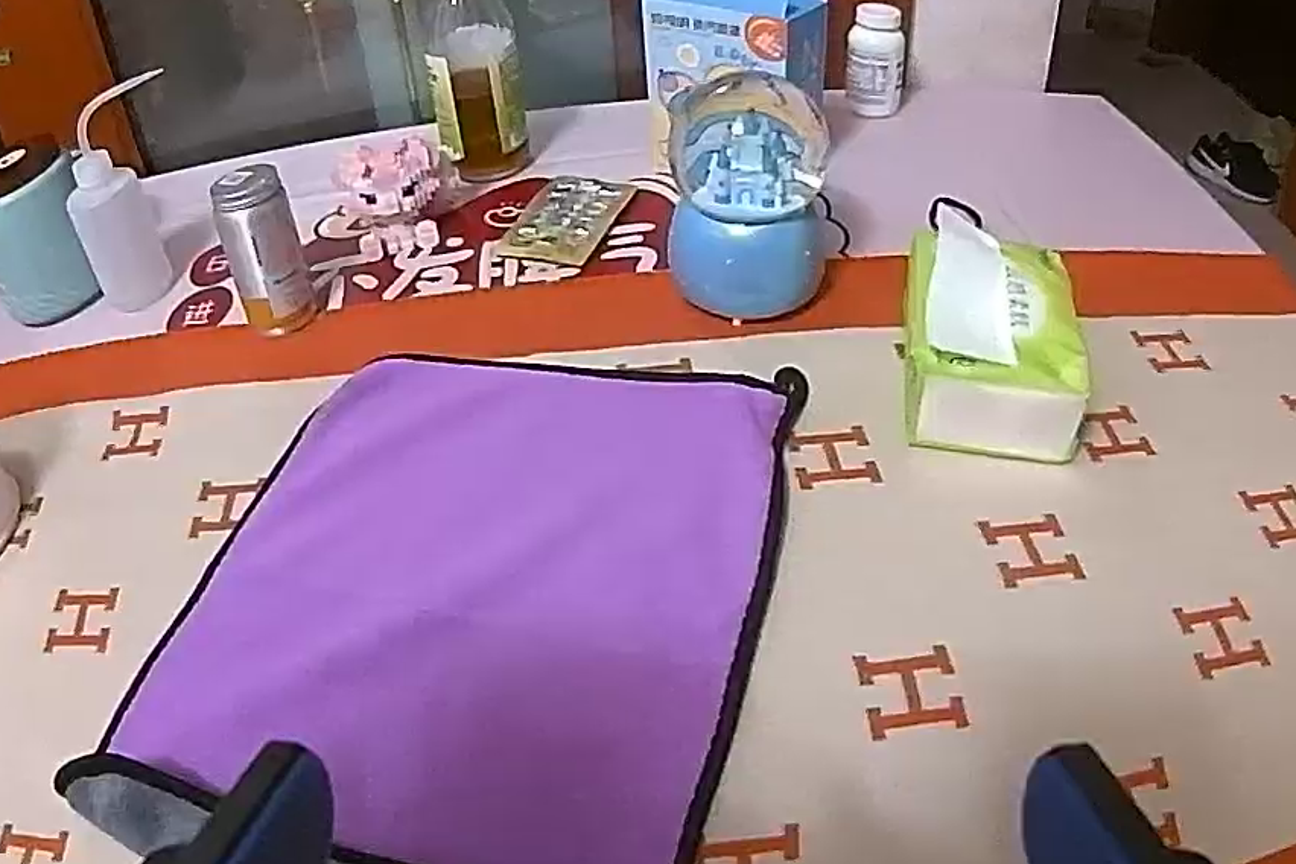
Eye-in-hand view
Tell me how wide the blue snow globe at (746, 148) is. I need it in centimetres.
about 8.6 cm
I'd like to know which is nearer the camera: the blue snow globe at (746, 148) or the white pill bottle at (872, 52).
the blue snow globe
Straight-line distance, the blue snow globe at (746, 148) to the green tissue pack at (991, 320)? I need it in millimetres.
about 176 mm
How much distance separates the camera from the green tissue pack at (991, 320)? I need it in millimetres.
about 490 mm
